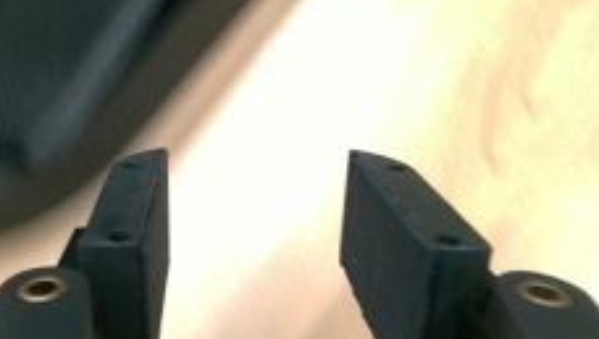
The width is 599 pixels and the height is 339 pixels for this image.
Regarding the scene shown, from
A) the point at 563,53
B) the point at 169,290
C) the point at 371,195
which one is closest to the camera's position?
the point at 371,195

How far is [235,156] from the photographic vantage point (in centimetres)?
17.2

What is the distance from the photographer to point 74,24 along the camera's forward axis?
0.173 meters

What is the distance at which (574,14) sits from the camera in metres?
0.186

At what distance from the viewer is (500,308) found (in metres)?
0.073

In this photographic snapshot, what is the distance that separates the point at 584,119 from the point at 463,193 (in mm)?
40

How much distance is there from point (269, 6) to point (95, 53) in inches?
2.47

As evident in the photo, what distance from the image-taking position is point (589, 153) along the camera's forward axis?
0.544ft

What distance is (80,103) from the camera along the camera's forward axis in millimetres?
159

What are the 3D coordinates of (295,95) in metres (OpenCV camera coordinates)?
(-0.002, -0.023, 0.180)

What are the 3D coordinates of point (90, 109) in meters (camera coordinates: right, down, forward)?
(-0.056, -0.016, 0.147)

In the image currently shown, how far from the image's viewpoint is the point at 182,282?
156mm

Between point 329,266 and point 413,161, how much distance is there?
0.039 meters

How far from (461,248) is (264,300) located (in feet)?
0.280

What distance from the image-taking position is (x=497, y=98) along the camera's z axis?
17.5 cm

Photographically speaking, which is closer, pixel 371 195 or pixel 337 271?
pixel 371 195

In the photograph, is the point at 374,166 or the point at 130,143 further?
the point at 130,143

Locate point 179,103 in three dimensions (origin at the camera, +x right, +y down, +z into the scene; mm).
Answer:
(-39, -21, 182)

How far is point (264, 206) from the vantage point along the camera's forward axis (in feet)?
0.541

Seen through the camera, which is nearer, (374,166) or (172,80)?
(374,166)

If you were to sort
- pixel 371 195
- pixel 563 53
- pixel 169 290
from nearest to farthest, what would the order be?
pixel 371 195 → pixel 169 290 → pixel 563 53

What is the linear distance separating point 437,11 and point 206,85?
0.253 ft

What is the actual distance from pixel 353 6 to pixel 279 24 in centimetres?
2.5
